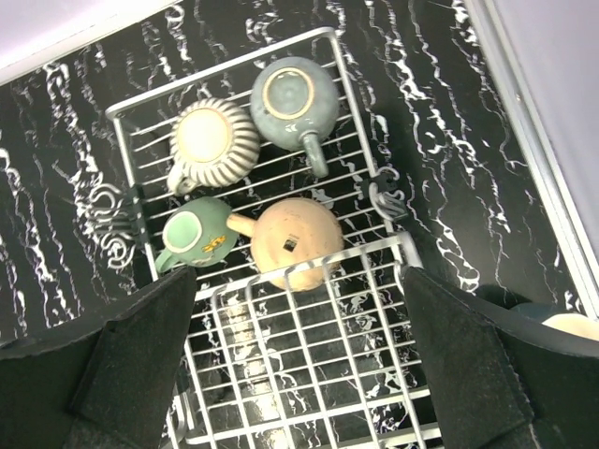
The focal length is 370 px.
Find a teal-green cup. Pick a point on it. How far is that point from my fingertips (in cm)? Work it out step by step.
Where the fingertips would meet: pixel (298, 276), depth ≈ 14.9 cm
Teal-green cup: pixel (198, 238), depth ≈ 41.4 cm
Ahead = object depth - fingertip depth = 41.4 - 14.9 = 26.5 cm
Right of the fingertips ≈ -11.6 cm
Down from the fingertips ≈ -0.8 cm
Straight-line distance = sqrt(ahead^2 + right^2 + down^2) = sqrt(26.5^2 + (-11.6)^2 + (-0.8)^2) = 28.9 cm
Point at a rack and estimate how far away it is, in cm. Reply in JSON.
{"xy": [285, 369], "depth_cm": 49.8}
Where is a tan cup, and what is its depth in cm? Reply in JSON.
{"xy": [296, 231], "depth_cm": 37.0}
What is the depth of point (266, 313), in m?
0.51
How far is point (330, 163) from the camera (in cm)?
49.4
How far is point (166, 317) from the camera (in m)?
0.12
